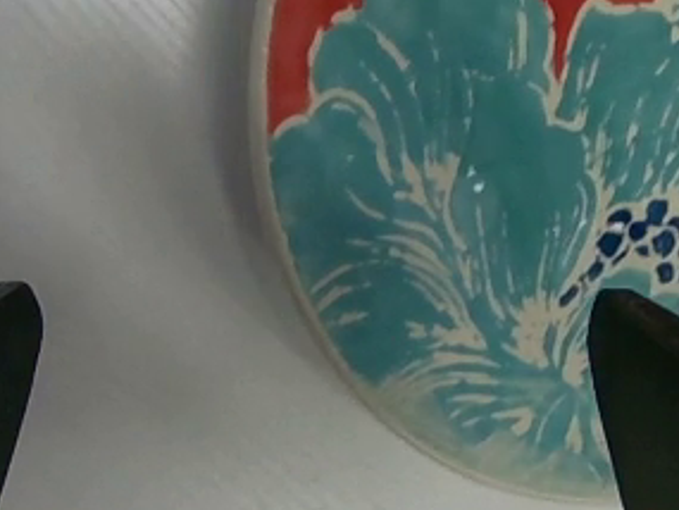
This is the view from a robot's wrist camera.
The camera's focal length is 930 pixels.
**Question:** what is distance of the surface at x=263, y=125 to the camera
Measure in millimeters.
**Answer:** 172mm.

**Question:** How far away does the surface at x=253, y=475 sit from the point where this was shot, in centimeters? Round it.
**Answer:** 23cm.

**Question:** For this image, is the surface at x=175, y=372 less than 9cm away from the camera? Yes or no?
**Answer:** No.

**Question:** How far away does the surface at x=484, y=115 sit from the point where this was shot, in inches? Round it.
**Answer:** 8in.

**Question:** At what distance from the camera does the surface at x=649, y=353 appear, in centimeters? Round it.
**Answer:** 12cm.

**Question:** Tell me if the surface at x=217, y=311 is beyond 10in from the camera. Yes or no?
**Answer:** No.

